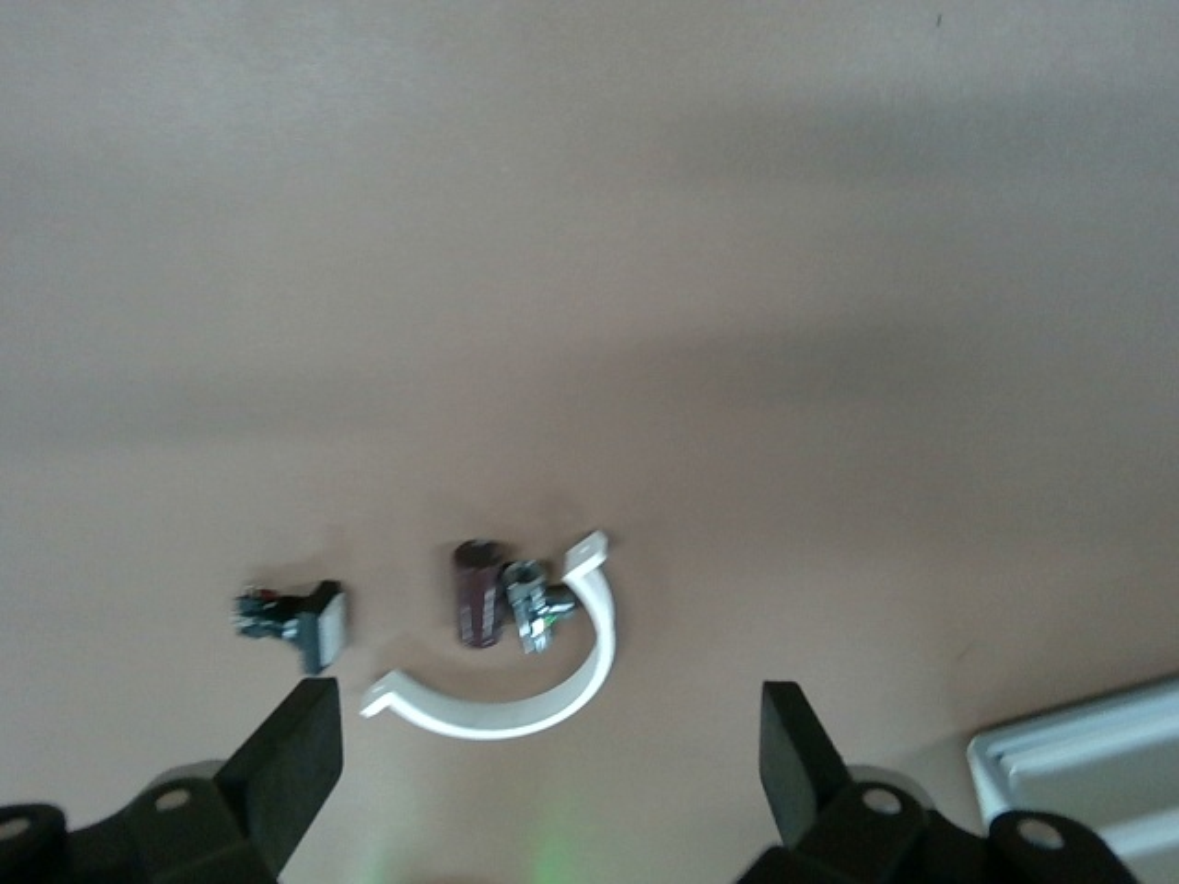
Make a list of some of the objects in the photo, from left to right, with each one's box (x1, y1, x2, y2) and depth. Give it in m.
white curved plastic part: [361, 530, 617, 740]; 0.462 m
dark brown cylinder: [453, 540, 505, 648]; 0.412 m

